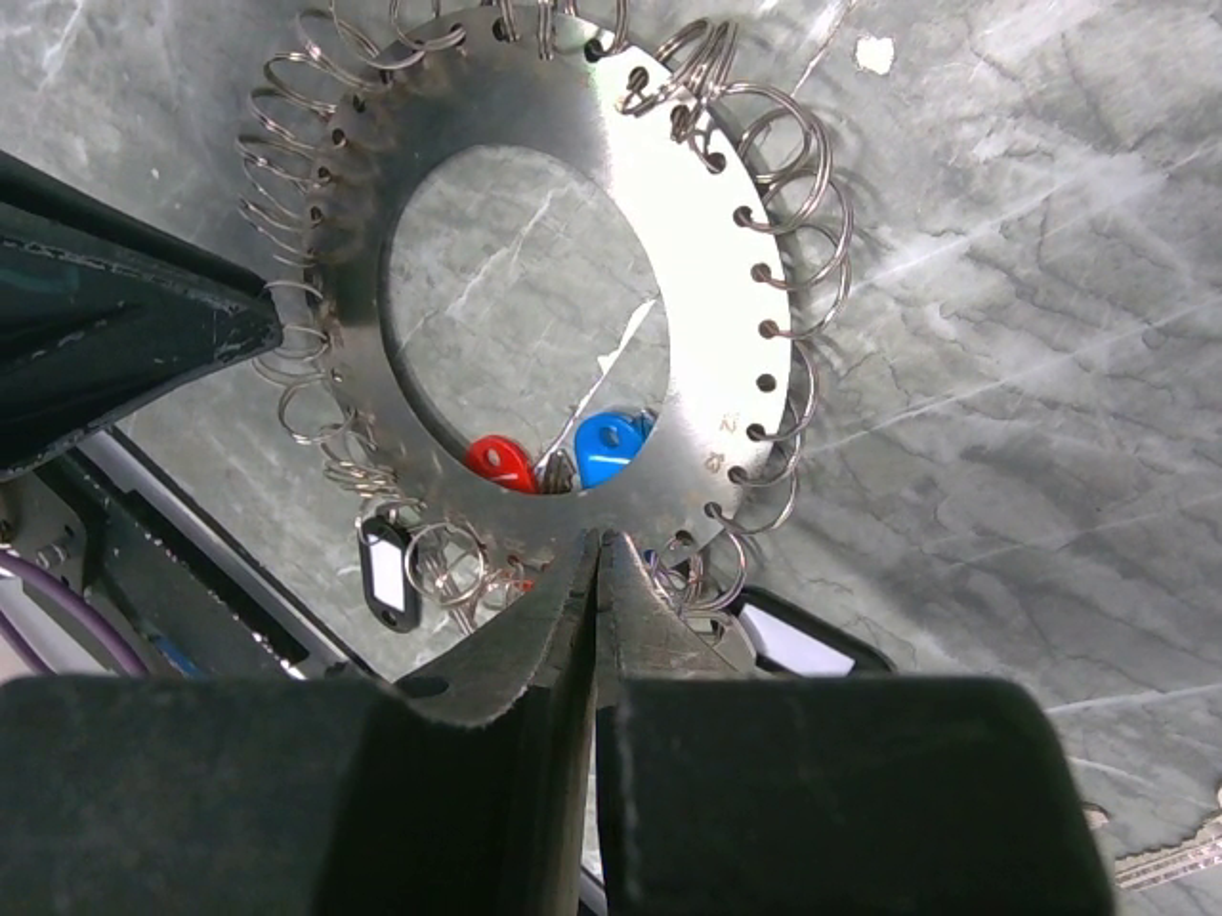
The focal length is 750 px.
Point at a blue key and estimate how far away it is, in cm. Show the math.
Position in the image: (608, 439)
Edge pixels: (586, 420), (620, 471)
Apparent span = √((620 - 586)² + (471 - 420)²) = 61 px
Physical span ≈ 1.5 cm
Distance from the camera = focal length · physical span / apparent span = 750 · 1.5 / 61 = 18.4 cm
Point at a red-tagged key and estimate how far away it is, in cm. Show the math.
Position in the image: (499, 458)
Edge pixels: (471, 445), (533, 476)
Apparent span = √((533 - 471)² + (476 - 445)²) = 69 px
Physical span ≈ 2.0 cm
Distance from the camera = focal length · physical span / apparent span = 750 · 2.0 / 69 = 21.7 cm
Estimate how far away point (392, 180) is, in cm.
18.7
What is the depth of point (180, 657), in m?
0.345
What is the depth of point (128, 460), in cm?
31.0
